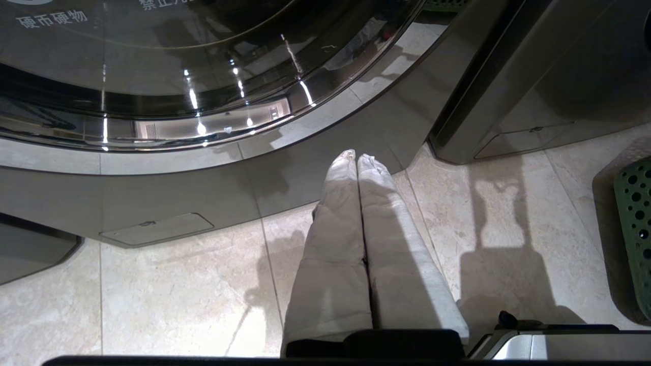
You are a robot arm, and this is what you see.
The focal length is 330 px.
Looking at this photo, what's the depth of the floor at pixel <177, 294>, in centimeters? 65.0
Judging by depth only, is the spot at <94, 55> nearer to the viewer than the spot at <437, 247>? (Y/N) Y
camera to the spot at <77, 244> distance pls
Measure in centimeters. 67.9
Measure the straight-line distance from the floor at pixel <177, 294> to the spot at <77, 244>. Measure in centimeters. 24.2
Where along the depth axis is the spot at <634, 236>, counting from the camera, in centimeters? 62.5
